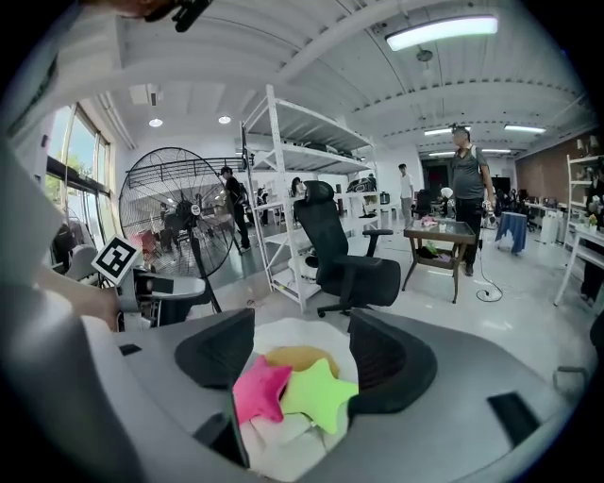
please estimate depth for the yellow pillow at x=298, y=357
a. 2.1 feet
b. 1.0 feet
c. 4.6 feet
Answer:
a. 2.1 feet
in the picture how much farther away the spot at pixel x=313, y=129 is than the spot at pixel x=315, y=208
a. 2.3 feet
b. 1.6 feet
Answer:
b. 1.6 feet
The spot at pixel x=338, y=369 and the spot at pixel x=252, y=264: which is further from the camera?
a. the spot at pixel x=338, y=369
b. the spot at pixel x=252, y=264
Answer:
b. the spot at pixel x=252, y=264
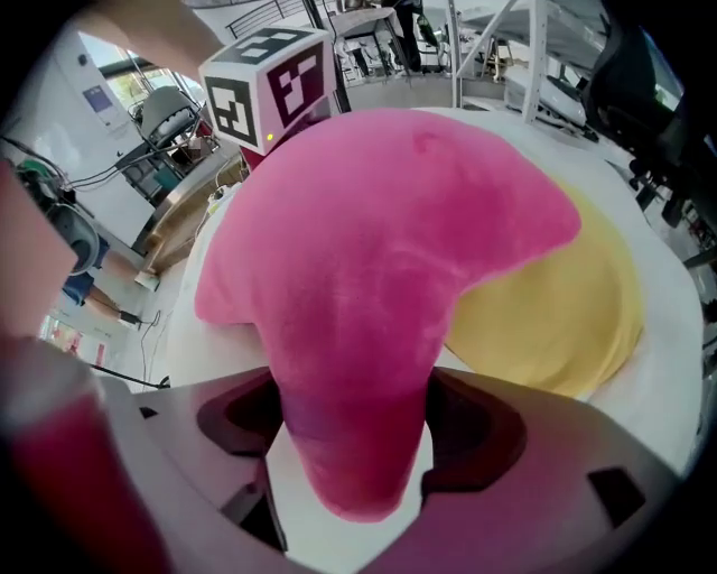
please estimate depth for the spot at pixel x=267, y=379
Answer in feet.
Answer:
0.2 feet
